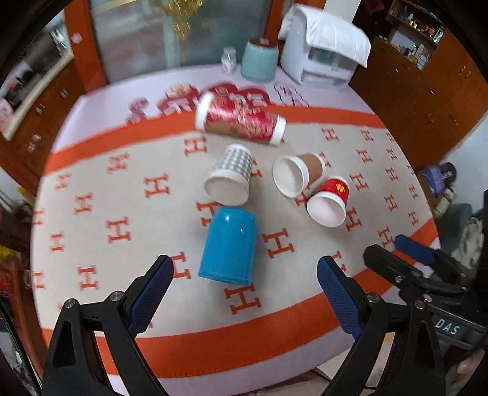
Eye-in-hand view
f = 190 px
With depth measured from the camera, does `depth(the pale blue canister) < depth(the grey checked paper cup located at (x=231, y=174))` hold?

no

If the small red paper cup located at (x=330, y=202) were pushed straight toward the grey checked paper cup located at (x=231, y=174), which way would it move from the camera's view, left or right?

left

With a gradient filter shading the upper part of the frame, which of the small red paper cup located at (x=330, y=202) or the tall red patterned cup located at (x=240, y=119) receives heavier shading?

the tall red patterned cup

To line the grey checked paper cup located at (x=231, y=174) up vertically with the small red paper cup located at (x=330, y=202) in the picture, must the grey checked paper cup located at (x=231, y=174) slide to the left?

no

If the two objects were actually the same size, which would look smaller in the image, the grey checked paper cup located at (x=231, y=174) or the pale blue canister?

the pale blue canister

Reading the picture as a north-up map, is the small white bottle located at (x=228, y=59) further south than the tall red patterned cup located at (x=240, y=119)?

no

